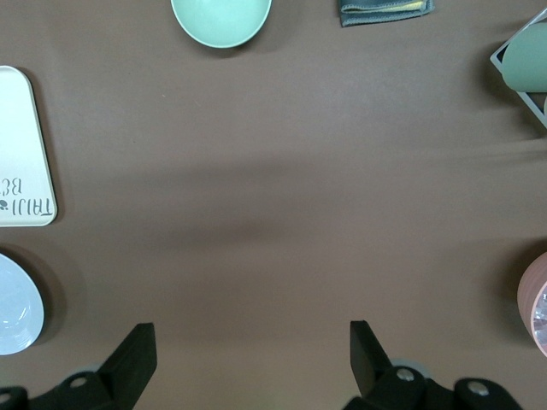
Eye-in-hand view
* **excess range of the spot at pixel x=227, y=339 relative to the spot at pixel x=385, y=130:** 11 cm
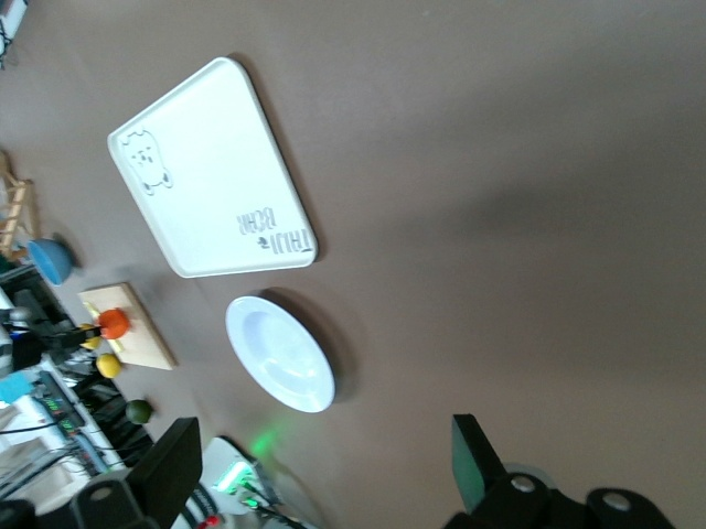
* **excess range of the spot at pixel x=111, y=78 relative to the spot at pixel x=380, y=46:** 26 cm
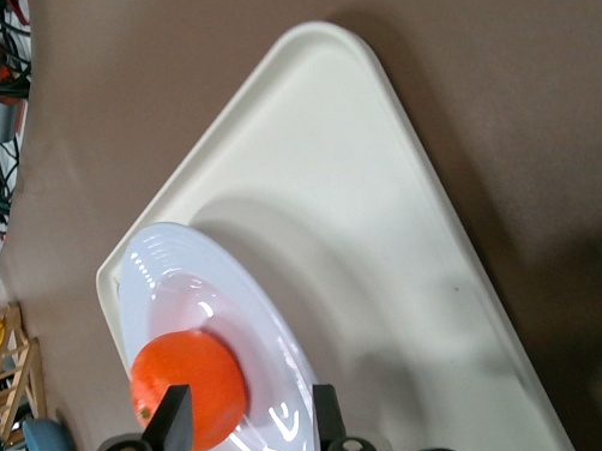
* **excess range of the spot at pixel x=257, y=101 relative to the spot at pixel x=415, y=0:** 6 cm
